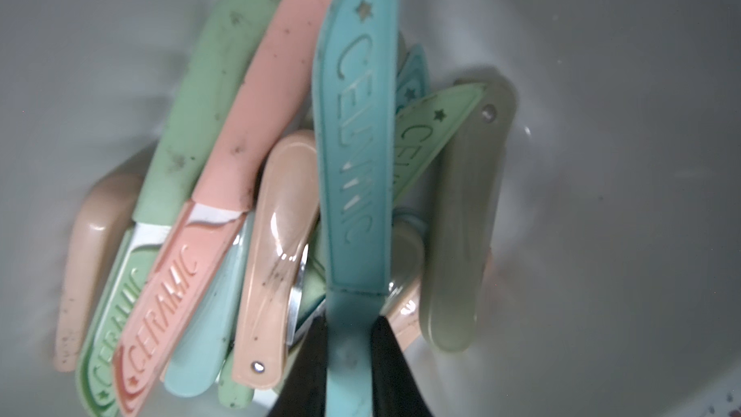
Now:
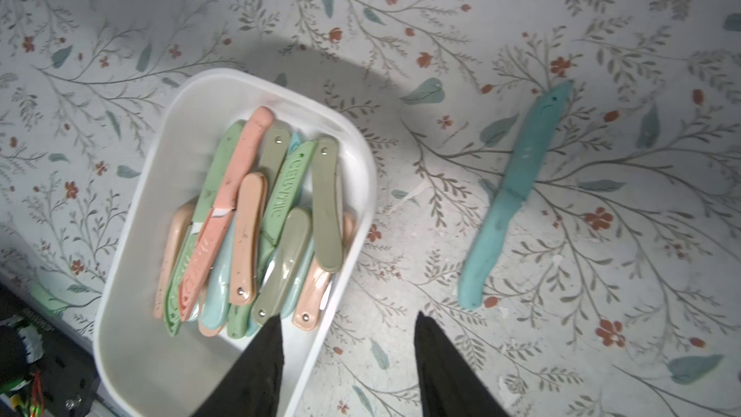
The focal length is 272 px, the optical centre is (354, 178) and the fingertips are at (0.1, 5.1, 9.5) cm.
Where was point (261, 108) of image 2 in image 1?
out of view
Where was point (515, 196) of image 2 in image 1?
out of view
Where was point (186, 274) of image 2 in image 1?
[130, 334]
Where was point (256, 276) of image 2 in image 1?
[290, 341]
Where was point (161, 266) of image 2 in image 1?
[60, 301]
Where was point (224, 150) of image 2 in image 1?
[222, 49]
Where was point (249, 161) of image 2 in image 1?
[295, 100]
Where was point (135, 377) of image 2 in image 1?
out of view
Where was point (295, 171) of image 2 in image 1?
[414, 150]
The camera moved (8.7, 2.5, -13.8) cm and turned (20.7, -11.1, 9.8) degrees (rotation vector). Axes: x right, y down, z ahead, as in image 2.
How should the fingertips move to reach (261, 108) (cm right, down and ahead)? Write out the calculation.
In image 1: out of view, so can't triangulate
Estimated depth ~ 23.3 cm
Right of the camera ~ -7.9 cm
Down from the camera ~ -5.6 cm
Offset = (right, down, depth) - fingertips = (-7.9, -5.6, 23.3) - (0.1, 5.1, 9.5) = (-8.0, -10.7, 13.8) cm
If I closed now, would that point be between the fingertips? no
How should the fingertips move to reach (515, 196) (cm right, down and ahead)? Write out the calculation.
In image 1: out of view, so can't triangulate
Estimated depth ~ 20.1 cm
Right of the camera = (x - centre x) * depth / focal length = (515 - 354) * 20.1 / 272 = 11.9 cm
Down from the camera = (y - centre y) * depth / focal length = (196 - 178) * 20.1 / 272 = 1.3 cm
Offset = (right, down, depth) - fingertips = (11.9, 1.3, 20.1) - (0.1, 5.1, 9.5) = (11.8, -3.8, 10.6) cm
If I closed now, would that point be between the fingertips? no
